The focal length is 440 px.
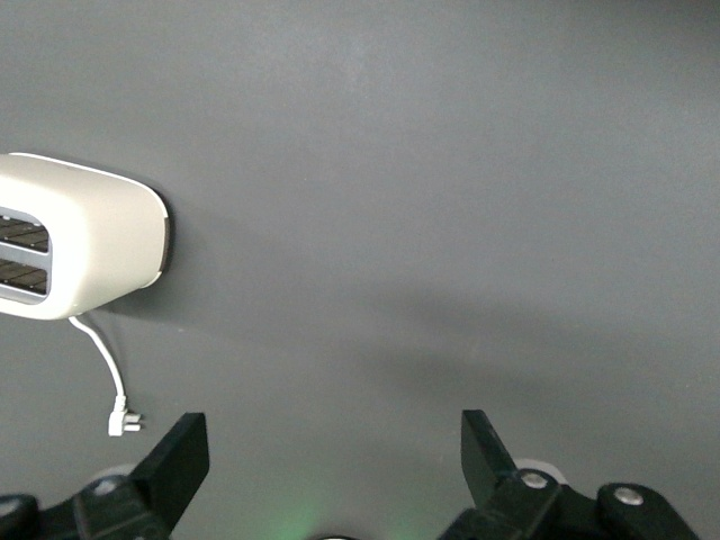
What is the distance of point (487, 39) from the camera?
1.496 ft

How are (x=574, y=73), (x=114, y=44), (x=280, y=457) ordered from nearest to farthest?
(x=574, y=73)
(x=114, y=44)
(x=280, y=457)

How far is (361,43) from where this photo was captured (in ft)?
1.54

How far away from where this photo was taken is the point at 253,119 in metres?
0.50

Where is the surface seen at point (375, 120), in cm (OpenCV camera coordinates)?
(1.3, -17.2, 48.6)

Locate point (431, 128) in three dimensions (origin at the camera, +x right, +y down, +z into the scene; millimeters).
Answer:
(75, -162, 482)

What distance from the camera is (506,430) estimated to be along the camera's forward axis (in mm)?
556

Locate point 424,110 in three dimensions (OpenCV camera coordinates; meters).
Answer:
(0.067, -0.181, 0.479)

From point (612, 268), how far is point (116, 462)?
71.7 cm

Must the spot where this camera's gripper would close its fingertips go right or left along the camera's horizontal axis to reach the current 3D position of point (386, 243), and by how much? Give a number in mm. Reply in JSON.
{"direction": "right", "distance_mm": 37}

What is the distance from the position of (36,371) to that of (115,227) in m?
0.33

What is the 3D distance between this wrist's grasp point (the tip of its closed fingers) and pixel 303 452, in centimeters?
47.1

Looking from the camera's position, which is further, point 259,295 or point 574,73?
point 259,295

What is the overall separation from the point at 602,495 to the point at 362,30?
48.6 centimetres

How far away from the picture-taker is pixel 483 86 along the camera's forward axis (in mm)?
467

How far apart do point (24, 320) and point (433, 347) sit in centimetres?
55.1

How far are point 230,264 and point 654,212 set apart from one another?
1.626ft

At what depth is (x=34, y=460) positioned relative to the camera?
642mm

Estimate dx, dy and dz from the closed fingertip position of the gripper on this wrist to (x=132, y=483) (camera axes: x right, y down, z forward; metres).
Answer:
(-0.050, -0.008, -0.051)

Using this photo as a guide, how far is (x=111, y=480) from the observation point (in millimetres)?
110

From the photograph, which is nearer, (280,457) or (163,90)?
(163,90)

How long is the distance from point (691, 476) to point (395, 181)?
0.52 metres

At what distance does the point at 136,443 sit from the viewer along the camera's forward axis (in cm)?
61.8

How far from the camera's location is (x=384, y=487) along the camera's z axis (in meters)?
0.59

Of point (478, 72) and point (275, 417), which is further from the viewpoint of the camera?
point (275, 417)

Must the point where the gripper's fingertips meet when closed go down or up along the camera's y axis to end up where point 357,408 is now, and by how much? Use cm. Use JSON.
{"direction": "down", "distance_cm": 11.3}

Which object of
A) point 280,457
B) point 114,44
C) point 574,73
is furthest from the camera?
point 280,457
